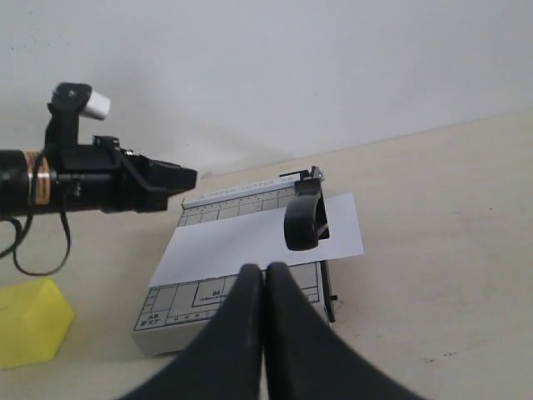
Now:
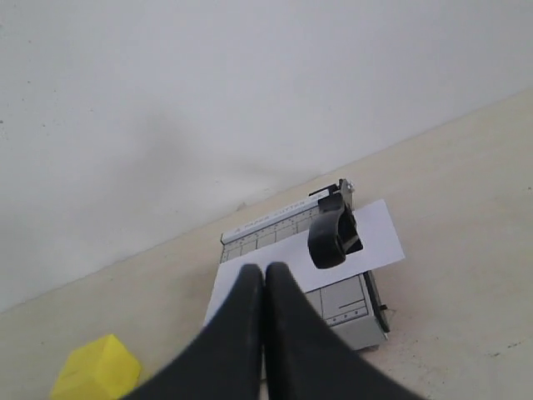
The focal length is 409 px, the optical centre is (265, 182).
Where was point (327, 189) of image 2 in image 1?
[299, 174]
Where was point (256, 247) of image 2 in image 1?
[217, 217]
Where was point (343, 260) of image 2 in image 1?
[316, 245]
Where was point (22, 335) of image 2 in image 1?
out of view
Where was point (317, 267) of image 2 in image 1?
[289, 248]
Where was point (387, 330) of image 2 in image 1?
[332, 320]
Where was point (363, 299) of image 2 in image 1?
[316, 286]
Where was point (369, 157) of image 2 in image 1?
[343, 150]
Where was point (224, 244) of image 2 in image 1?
[184, 209]
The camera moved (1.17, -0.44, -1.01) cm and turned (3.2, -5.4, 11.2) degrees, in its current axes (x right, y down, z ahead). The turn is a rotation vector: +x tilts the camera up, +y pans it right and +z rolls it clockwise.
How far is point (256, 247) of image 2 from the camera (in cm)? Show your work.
Same point in image 1: (217, 217)
Lens distortion: small
Without the rotation = (217, 217) rotated by (-3.2, 5.4, -11.2) degrees = (265, 245)
Shift in x = 265 − 256 = 9 px, too small to triangulate
Depth ≈ 52.1 cm
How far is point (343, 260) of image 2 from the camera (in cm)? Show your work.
Same point in image 1: (316, 245)
Lens distortion: small
Without the rotation = (316, 245) rotated by (-3.2, 5.4, -11.2) degrees = (370, 255)
Shift in x = 370 − 343 = 27 px
Pixels from centre = 370 − 265 = 105 px
Depth = (focal length × move right − pixels from centre × move ahead) / shift = (409 × 1.17 − 105 × (-1.01)) / 27 = (478.53 − (-106.05)) / 27 = 584.58 / 27 = 21.7 cm
